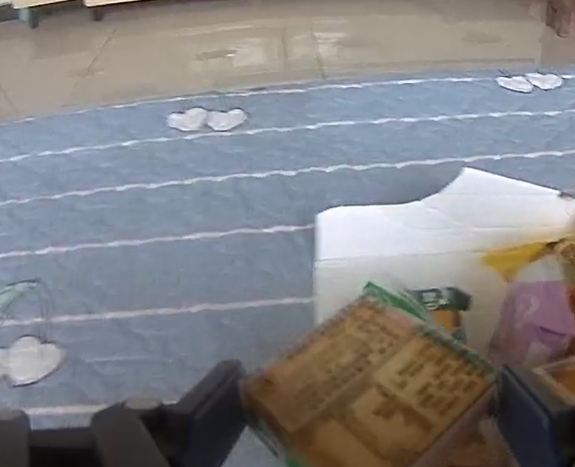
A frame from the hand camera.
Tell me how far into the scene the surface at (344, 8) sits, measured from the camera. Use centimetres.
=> 224 cm
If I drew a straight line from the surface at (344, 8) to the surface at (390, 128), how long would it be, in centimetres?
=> 194 cm
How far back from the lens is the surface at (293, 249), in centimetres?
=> 35 cm
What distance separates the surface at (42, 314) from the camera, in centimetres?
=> 32 cm
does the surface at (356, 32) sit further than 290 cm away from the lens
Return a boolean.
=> false
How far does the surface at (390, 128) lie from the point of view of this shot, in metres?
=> 0.46 m
